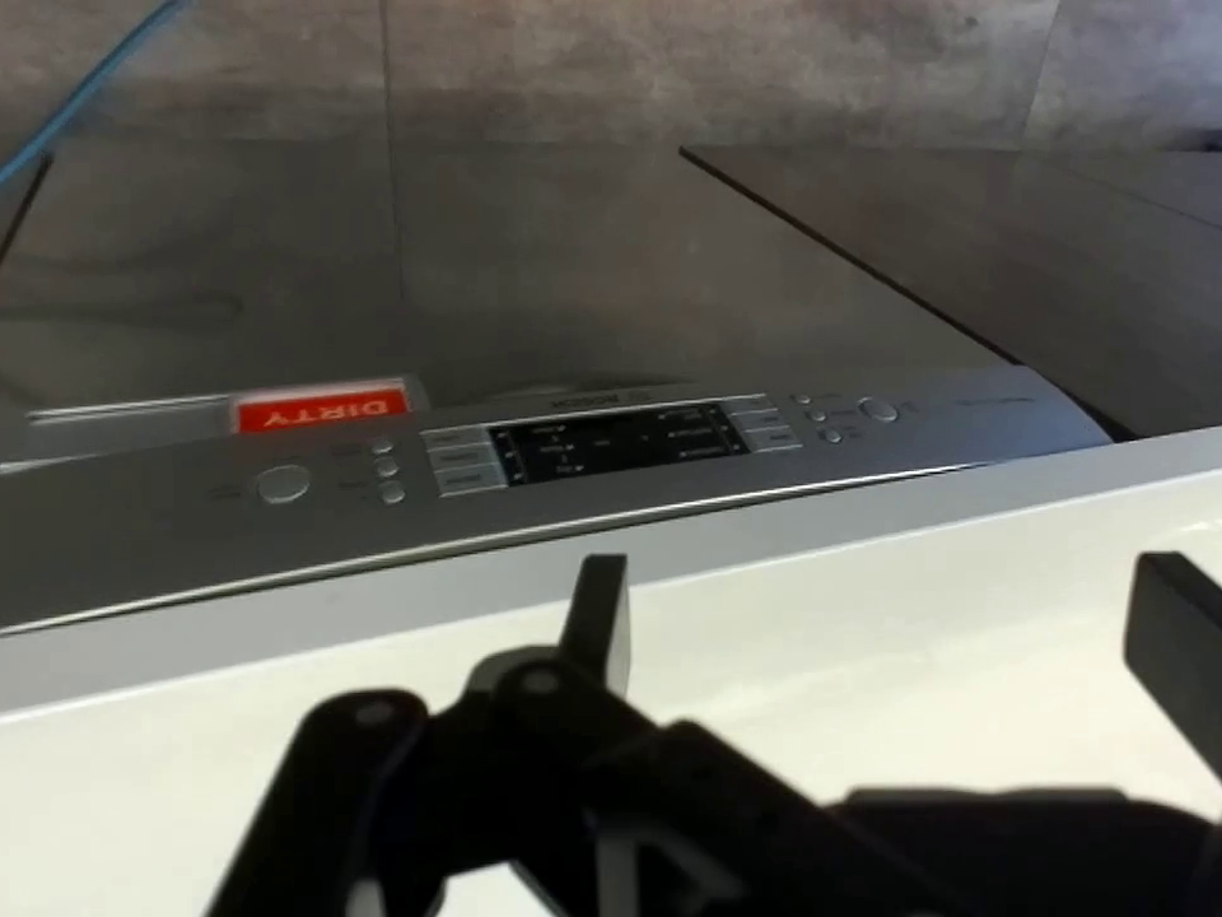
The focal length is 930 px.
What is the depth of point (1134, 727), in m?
0.622
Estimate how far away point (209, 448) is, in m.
0.405
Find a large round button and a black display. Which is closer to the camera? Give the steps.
Large round button: pixel (285, 482), depth: about 38.8 cm
Black display: pixel (574, 447), depth: about 43.6 cm
Comparison: 38.8 < 43.6
Closer to the camera: large round button
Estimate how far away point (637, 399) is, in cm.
47.9
